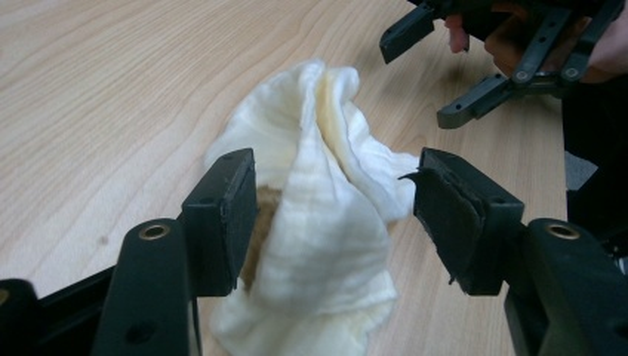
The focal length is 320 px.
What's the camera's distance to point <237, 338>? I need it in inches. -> 4.9in.
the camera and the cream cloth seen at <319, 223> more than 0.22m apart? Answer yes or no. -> No.
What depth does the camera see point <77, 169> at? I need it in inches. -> 6.1in.
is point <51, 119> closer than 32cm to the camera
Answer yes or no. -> Yes.
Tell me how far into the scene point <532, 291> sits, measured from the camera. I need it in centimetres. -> 6.8cm.
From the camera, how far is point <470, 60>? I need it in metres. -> 0.310m.
